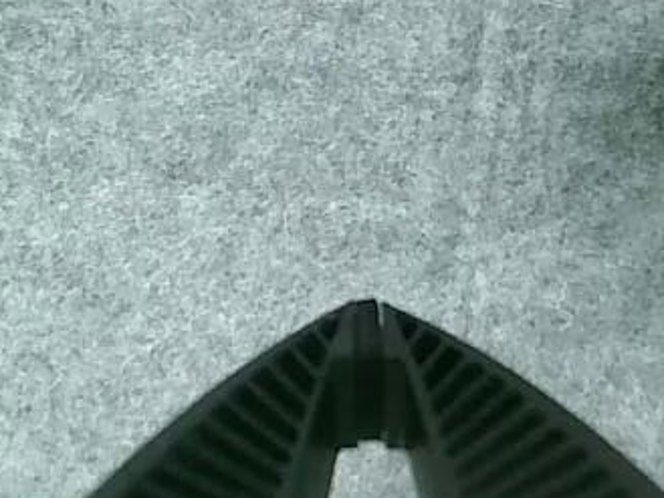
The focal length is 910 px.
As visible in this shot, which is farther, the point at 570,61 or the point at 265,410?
the point at 570,61

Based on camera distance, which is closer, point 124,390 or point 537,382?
point 537,382

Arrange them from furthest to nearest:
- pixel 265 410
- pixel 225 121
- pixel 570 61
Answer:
pixel 225 121
pixel 570 61
pixel 265 410

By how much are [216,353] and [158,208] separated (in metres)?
0.036

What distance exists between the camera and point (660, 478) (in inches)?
7.60

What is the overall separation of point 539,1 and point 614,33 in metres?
0.017

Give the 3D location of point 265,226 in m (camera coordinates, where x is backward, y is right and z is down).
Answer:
(-0.209, -0.015, -0.005)

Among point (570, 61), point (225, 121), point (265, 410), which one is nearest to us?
point (265, 410)

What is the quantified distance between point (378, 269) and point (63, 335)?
7.8 cm

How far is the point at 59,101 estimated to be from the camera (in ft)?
0.717

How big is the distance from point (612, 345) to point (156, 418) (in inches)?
4.17

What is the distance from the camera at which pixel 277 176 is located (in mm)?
207

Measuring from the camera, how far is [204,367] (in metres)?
0.217

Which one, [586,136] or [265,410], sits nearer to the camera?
[265,410]

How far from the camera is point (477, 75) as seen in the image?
0.192 metres

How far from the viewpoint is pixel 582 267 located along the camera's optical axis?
0.192 metres

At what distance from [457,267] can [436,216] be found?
0.012 metres

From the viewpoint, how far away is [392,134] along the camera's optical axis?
199mm

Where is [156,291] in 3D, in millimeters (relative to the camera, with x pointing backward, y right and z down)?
(-218, -40, 9)

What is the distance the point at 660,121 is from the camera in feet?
0.603

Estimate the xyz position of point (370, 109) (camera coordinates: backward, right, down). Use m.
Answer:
(-0.199, 0.008, -0.031)

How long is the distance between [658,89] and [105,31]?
0.125m

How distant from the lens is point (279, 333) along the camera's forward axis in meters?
0.211
